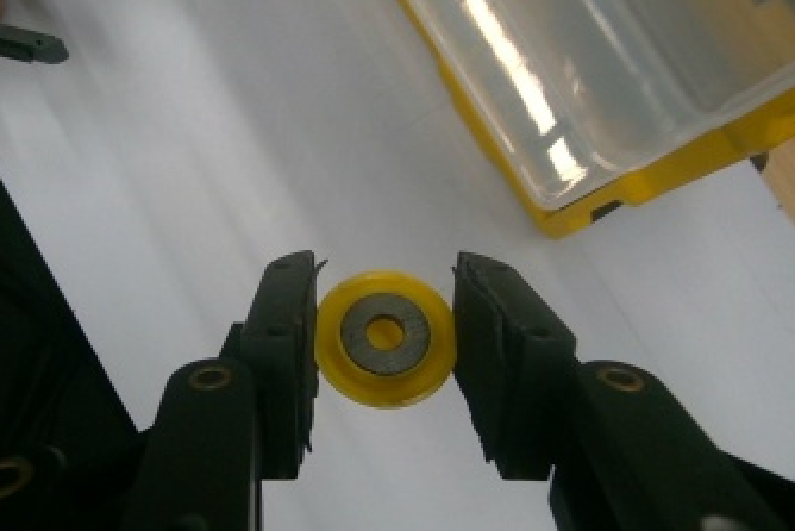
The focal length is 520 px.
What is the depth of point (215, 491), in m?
0.053
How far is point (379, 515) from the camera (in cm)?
36.4
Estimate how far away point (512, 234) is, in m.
0.386
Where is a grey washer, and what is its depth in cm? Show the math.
Pixel: (382, 305)
Edges: (355, 304), (415, 364)
Size in the image = √((415 − 355)² + (364 − 304)²) = 85 px
Actual size ≈ 1.6 cm
Distance from the camera = focal length × actual size / size in the image = 520 × 1.6 / 85 = 9.8 cm
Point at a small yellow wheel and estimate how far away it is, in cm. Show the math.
Pixel: (384, 353)
Edges: (385, 272), (385, 405)
Size in the image = 405 − 272 = 133 px
Actual size ≈ 2.5 cm
Distance from the camera = focal length × actual size / size in the image = 520 × 2.5 / 133 = 9.8 cm
